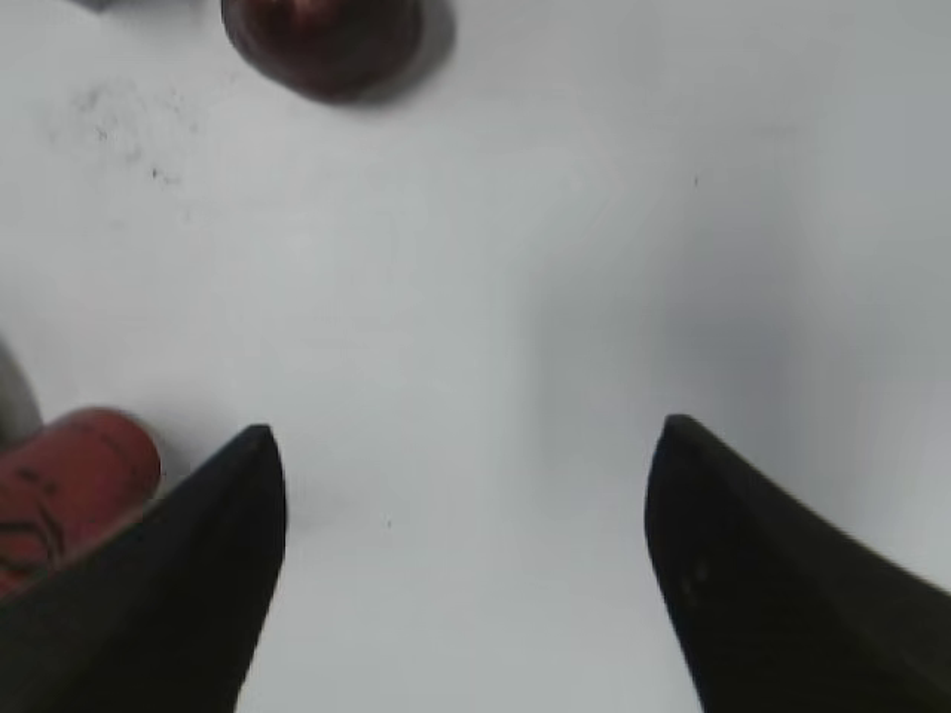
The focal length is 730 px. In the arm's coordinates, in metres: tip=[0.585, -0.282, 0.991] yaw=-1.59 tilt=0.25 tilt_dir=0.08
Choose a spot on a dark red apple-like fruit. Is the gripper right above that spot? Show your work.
Dark red apple-like fruit: at (324, 48)
Where the gripper would land: (474, 304)
Gap right in the picture ≈ -0.048 m
Gap up in the picture ≈ 0.094 m
Picture right, in the arm's axes = (cos(yaw), sin(yaw)) = (cos(-1.59), sin(-1.59)) = (-0.019, -1.000)
Picture up, in the arm's axes = (-sin(yaw), cos(yaw)) = (1.000, -0.019)
Move = gap right × picture right + gap up × picture up = -0.048 × (-0.019, -1.000) + 0.094 × (1.000, -0.019) = (0.095, 0.046) m
Target = tip + move = (0.585, -0.282) + (0.095, 0.046) = (0.680, -0.236) m
Length of the move = √(0.095² + 0.046²) = 0.106 m
Lined up (within 0.02 m)? 0.106 ≥ 0.02, so no
